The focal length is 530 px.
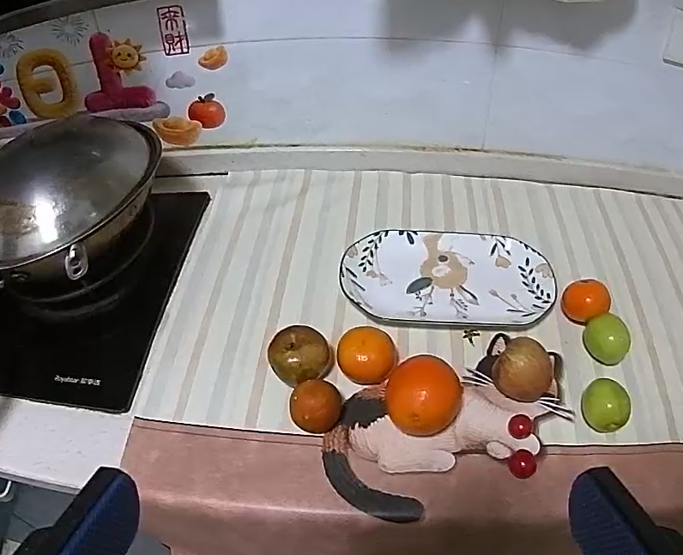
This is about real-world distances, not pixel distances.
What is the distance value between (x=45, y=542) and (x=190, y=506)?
466 mm

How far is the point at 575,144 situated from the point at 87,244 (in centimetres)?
74.0

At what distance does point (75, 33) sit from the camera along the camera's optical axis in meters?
0.696

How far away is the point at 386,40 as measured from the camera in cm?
70.3

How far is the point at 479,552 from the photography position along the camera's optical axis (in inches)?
19.65

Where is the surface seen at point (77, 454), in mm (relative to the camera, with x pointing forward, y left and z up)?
(523, 303, -196)

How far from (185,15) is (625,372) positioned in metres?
0.771

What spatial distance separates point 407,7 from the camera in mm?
661

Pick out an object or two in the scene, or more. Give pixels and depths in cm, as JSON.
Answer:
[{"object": "brown apple", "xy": [299, 353], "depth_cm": 54.8}, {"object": "oval floral plate", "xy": [447, 277], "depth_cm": 68.0}, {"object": "cat-shaped mat", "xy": [417, 447], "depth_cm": 52.2}, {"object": "wok", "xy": [57, 202], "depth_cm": 55.8}, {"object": "tangerine", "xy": [586, 300], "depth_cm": 60.2}, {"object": "pear", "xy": [523, 368], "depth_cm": 52.3}]

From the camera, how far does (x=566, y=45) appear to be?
2.195 feet

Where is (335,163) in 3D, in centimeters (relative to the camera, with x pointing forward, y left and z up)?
(85.5, 0.9, 18.8)

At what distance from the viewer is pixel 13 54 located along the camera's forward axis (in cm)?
71.4

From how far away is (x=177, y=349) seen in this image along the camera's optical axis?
62.3 centimetres

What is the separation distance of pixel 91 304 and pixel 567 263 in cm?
66.5

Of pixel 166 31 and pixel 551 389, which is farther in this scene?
pixel 166 31

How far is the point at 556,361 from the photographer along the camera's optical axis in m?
0.590

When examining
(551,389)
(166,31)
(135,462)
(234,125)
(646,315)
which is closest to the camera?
(135,462)

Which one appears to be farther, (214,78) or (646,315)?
(214,78)
